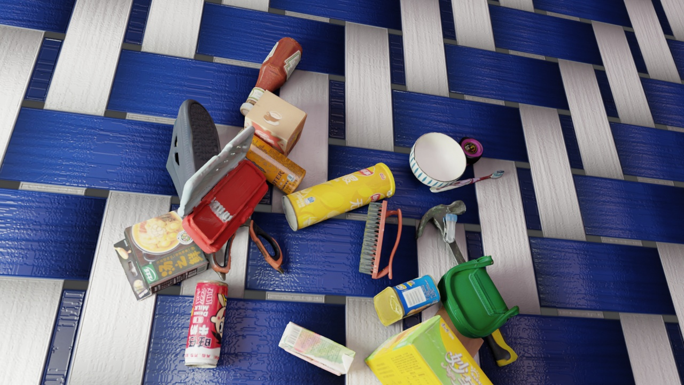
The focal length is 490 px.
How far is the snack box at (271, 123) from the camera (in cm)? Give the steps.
Endpoints: (253, 105), (299, 138)
Real size ≈ 11.0 cm
Size in pixels = √((299 - 253)² + (138 - 105)²) = 57 px
Distance = focal length × real size / size in pixels = 490 × 11.0 / 57 = 94.6 cm
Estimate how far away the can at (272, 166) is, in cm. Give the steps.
Endpoints: (249, 147), (299, 184)
Real size ≈ 11.7 cm
Size in pixels = √((299 - 249)² + (184 - 147)²) = 62 px
Distance = focal length × real size / size in pixels = 490 × 11.7 / 62 = 92.5 cm
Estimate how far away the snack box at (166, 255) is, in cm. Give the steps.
Endpoints: (130, 286), (203, 252)
Real size ≈ 13.7 cm
Size in pixels = √((203 - 130)² + (286 - 252)²) = 81 px
Distance = focal length × real size / size in pixels = 490 × 13.7 / 81 = 82.9 cm
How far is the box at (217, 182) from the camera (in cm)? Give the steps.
Endpoints: (254, 134), (177, 211)
Real size ≈ 18.0 cm
Size in pixels = √((254 - 177)² + (211 - 134)²) = 109 px
Distance = focal length × real size / size in pixels = 490 × 18.0 / 109 = 80.9 cm
